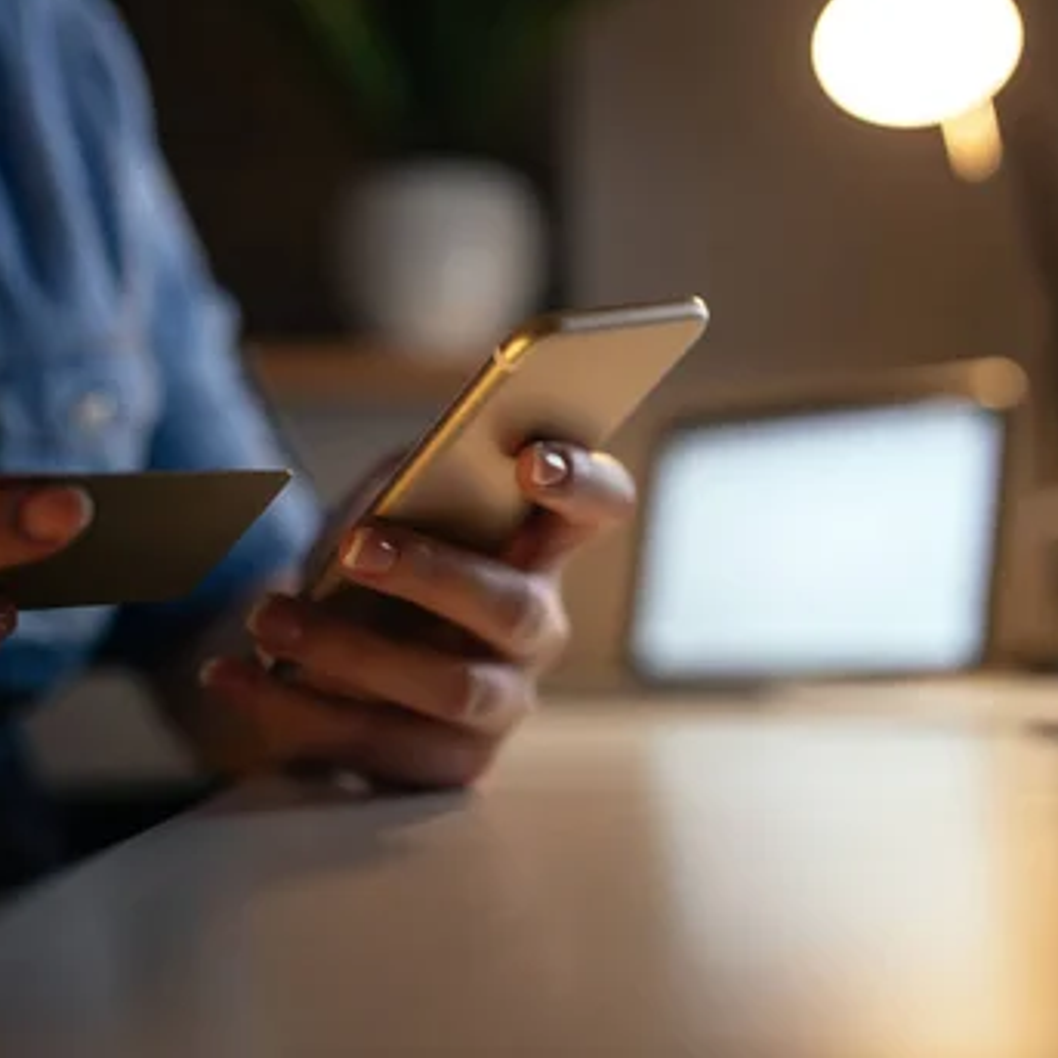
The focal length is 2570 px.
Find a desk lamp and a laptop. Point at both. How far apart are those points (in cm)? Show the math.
Desk lamp: pixel (954, 94), depth ≈ 134.1 cm
Laptop: pixel (825, 532), depth ≈ 135.2 cm
Offset in the image plane ≈ 23.9 cm
Depth offset = 135.2 - 134.1 = 1.1 cm
Total distance = sqrt(offset in the image plane^2 + depth offset^2) = sqrt(23.9^2 + 1.1^2) = 23.9 cm
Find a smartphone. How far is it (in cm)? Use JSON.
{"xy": [525, 411], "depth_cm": 76.2}
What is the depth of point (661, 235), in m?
1.626
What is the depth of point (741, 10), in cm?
162.9
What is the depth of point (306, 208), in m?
1.720
